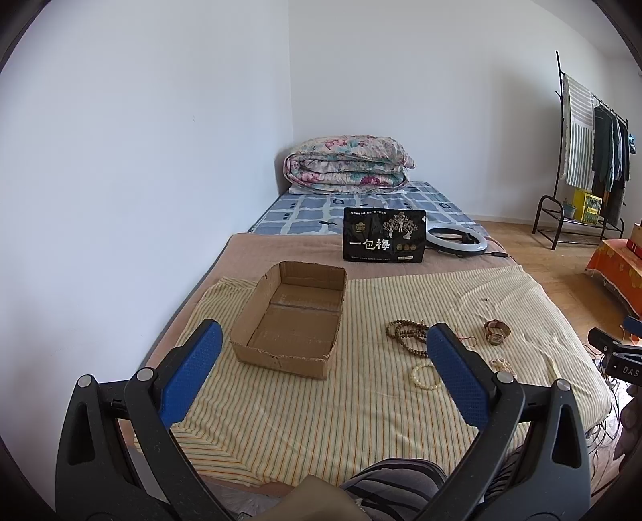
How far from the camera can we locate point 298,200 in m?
1.320

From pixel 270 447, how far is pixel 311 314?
0.937ft

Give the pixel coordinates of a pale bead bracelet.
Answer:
(425, 375)

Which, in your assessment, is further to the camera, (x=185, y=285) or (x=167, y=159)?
(x=185, y=285)

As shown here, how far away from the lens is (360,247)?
0.680m

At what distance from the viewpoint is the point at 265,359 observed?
1.160 ft

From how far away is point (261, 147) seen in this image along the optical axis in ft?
3.545

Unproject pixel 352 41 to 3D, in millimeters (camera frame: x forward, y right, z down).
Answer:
(1305, 225, -1540)

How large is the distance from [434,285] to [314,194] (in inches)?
38.57

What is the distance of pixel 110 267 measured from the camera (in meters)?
0.319

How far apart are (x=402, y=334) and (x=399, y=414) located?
16.9 centimetres

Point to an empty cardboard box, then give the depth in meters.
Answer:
(291, 321), 0.486 meters

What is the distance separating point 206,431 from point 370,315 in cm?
38.4

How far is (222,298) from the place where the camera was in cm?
54.8

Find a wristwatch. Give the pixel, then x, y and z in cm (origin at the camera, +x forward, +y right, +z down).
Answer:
[496, 332], at (41.0, 37.3, 16.8)

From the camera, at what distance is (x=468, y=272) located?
60.7 centimetres

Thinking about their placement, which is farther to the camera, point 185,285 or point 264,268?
point 264,268

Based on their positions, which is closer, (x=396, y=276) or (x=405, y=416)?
(x=405, y=416)

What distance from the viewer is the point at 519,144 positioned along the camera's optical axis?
4.867ft

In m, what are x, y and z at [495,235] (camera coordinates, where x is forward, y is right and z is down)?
(1.616, 1.380, -0.139)
